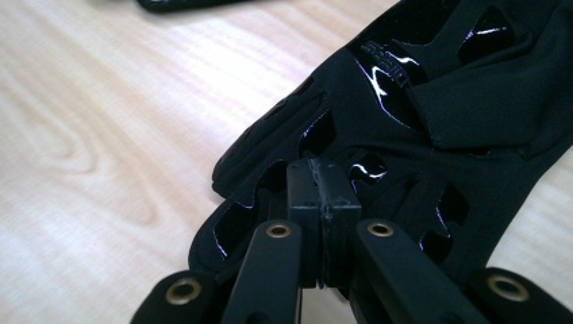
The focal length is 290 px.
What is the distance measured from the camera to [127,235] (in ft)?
0.37

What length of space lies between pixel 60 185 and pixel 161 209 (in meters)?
0.04

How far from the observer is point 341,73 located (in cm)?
13.1

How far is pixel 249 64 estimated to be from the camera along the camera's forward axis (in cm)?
14.6

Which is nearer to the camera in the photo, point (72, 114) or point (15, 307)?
point (15, 307)

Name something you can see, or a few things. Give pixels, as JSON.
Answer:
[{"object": "small glossy logo", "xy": [387, 60]}, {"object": "black glove", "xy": [433, 122]}]

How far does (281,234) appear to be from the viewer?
0.07 meters

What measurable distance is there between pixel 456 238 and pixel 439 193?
0.054ft

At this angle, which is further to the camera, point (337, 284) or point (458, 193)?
point (458, 193)

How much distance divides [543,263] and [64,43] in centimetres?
24.1

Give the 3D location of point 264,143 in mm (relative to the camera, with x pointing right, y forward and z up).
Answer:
(-8, 113, 7)

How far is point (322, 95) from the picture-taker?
12.6 cm

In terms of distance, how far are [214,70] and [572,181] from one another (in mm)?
170

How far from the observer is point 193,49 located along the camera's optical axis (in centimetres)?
14.9

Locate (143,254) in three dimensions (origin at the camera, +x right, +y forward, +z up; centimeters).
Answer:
(-5.4, 11.1, -3.5)

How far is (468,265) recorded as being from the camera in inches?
3.73

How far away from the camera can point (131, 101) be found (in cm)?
13.7
